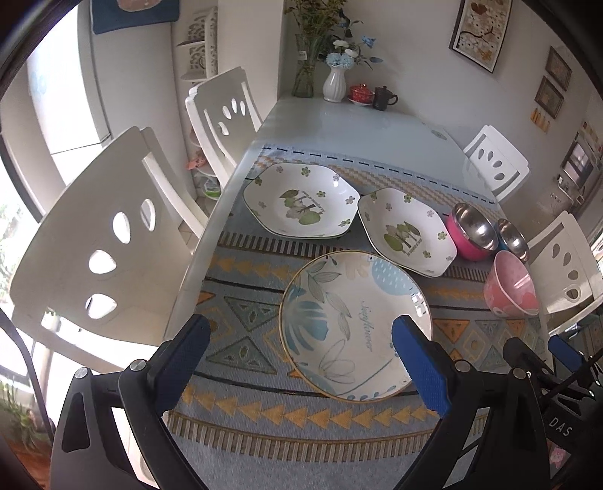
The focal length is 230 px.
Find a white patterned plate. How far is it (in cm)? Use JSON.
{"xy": [294, 199], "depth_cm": 40.4}
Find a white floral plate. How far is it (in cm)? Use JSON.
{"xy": [340, 307], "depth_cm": 29.4}
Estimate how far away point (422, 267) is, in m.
0.338
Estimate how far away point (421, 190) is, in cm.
48.6
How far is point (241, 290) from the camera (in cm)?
30.3
